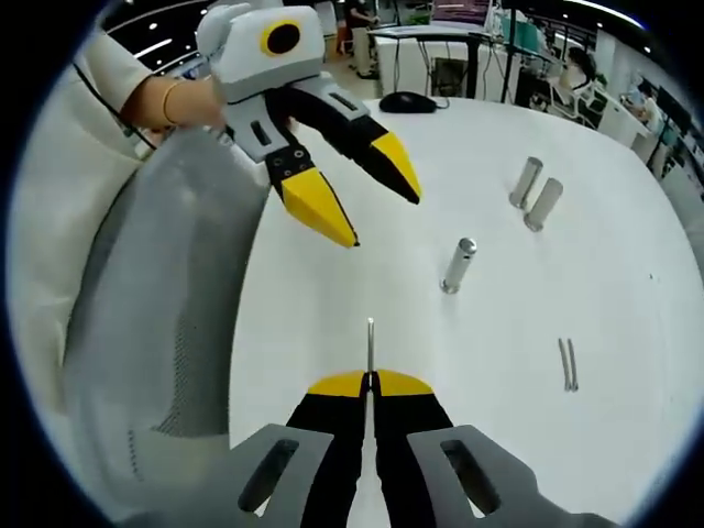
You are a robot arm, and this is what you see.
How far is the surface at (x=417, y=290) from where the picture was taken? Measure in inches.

Roughly 7.7 in

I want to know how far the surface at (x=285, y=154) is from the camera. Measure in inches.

Roughly 4.4 in

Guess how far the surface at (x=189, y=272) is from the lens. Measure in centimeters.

Roughly 21.1 cm

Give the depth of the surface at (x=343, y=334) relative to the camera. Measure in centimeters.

Roughly 18.6 cm

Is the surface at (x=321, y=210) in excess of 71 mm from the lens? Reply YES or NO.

YES

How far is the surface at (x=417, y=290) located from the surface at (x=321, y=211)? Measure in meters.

Roughly 0.120 m

